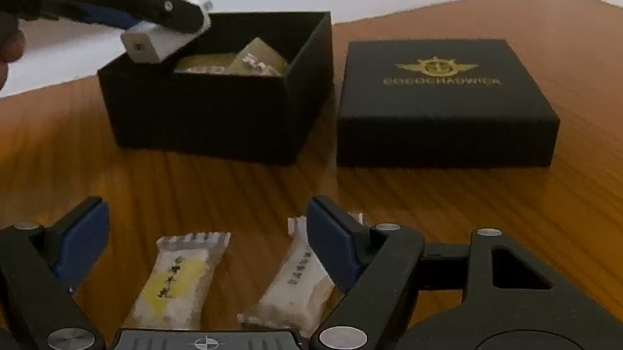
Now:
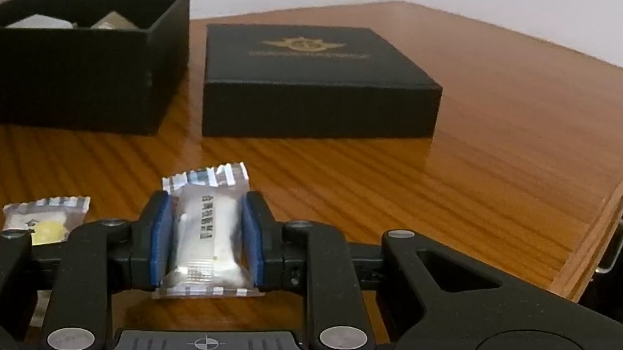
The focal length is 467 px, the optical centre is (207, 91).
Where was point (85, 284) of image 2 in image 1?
on the gripper
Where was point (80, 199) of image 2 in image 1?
[222, 235]
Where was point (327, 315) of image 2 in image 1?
on the gripper
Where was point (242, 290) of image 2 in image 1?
hidden
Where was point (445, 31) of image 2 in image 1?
[587, 24]
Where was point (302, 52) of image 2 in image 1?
[435, 79]
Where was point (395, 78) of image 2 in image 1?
[517, 109]
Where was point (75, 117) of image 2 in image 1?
[224, 149]
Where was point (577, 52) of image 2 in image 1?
out of view
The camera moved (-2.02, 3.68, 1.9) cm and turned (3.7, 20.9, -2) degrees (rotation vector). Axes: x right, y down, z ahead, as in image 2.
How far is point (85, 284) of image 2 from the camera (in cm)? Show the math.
In image 1: it moves with the camera, so can't triangulate
Estimated depth ≈ 7.1 cm
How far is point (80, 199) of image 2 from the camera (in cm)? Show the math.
In image 1: (222, 235)
Lens distortion: small
Corrected for the turn = (222, 235) rotated by (-3.7, -20.9, 2) degrees = (38, 276)
Disparity in y = 276 - 199 = 77 px
Pixels from centre = 276 - 91 = 185 px
Depth = (focal length × move down - pixels from centre × move ahead) / disparity = (467 × 3.68 - 185 × 1.9) / 77 = (1718.56 - 351.5) / 77 = 1367.06 / 77 = 17.8 cm
